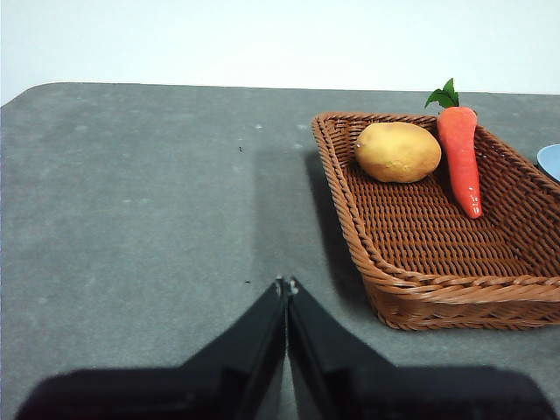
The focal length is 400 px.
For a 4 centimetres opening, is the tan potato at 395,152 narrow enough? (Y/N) N
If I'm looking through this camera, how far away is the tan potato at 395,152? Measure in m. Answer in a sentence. Seen from the camera, the tan potato at 395,152 lies at a depth of 0.388 metres.
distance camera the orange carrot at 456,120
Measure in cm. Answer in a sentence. Relative to the camera, the orange carrot at 456,120 sits at a depth of 42.3 centimetres.
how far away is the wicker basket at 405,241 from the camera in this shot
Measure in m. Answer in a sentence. The camera sees the wicker basket at 405,241 at a depth of 0.341 metres.
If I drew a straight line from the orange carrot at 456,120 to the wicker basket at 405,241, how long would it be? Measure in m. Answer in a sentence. From the orange carrot at 456,120 to the wicker basket at 405,241 it is 0.166 metres.
